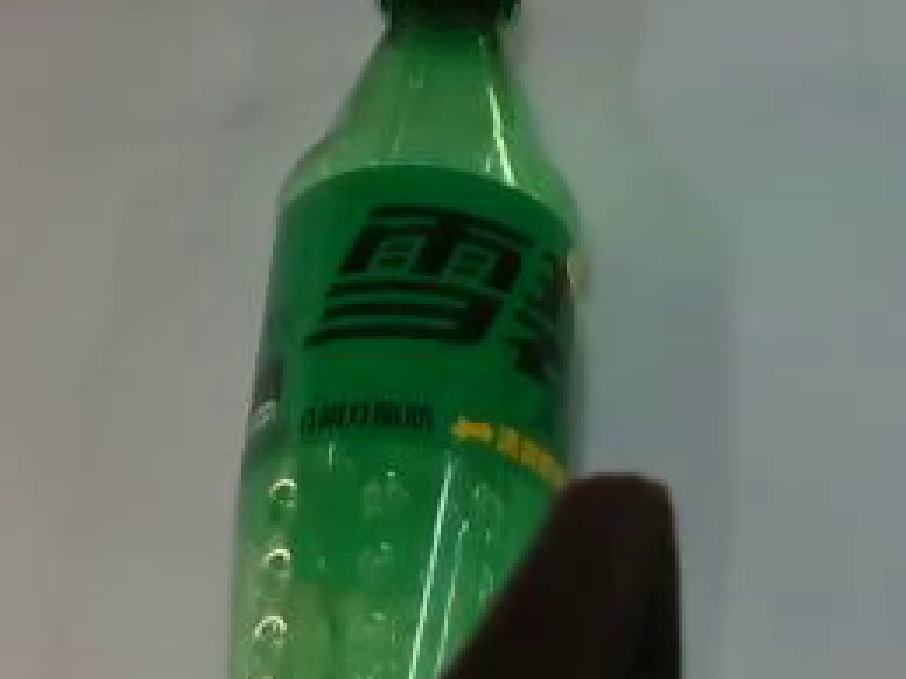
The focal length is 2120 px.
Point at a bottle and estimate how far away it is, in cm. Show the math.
Position in the image: (411, 386)
Opposite edges: (260, 357), (563, 384)
Size in the image = sqrt((563 - 260)**2 + (384 - 357)**2) = 304 px
Real size ~ 5.6 cm
Distance = focal length * real size / size in the image = 2120 * 5.6 / 304 = 39.1 cm
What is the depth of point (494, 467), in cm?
37.8
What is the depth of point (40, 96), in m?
0.50
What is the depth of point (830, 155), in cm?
48.1
